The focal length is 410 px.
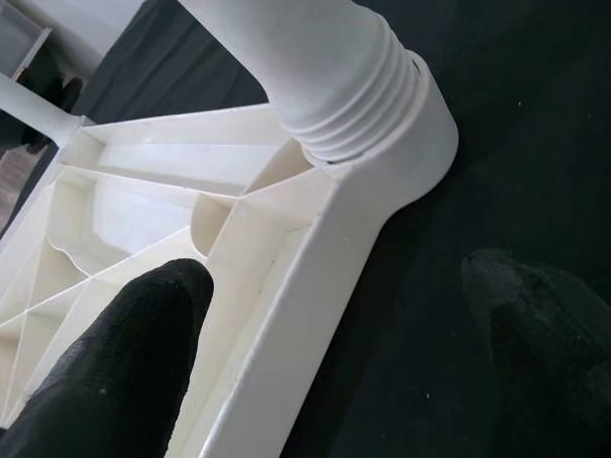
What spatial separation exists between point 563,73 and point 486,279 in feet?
0.435

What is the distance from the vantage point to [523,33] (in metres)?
0.194

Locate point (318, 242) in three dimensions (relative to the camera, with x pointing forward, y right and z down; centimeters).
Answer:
(16.1, 0.5, 0.5)

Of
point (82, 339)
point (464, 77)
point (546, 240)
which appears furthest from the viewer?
point (464, 77)

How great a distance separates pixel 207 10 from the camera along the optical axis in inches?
5.16

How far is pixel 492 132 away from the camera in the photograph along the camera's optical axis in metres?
0.178

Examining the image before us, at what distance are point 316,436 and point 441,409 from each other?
0.179ft

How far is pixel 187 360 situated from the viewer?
3.30 inches

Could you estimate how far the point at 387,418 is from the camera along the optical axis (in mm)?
150

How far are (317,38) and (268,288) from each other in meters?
0.121

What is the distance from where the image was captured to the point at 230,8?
12.8cm

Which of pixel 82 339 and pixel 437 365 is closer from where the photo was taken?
pixel 82 339

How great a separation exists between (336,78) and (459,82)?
0.093 m

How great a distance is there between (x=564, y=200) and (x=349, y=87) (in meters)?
0.087

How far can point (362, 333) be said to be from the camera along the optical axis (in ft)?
0.565

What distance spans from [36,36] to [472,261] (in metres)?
1.339

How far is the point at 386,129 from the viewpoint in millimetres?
156

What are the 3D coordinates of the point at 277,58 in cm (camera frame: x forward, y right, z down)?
(14.1, -1.0, -5.9)

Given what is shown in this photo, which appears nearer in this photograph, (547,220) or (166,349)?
(166,349)

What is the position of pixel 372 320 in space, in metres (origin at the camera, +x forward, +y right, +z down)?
(0.172, 0.028, 0.038)

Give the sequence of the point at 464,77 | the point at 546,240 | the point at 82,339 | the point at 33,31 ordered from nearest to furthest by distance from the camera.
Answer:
the point at 82,339
the point at 546,240
the point at 464,77
the point at 33,31

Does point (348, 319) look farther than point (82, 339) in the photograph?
Yes

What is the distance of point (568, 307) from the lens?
6.6 centimetres
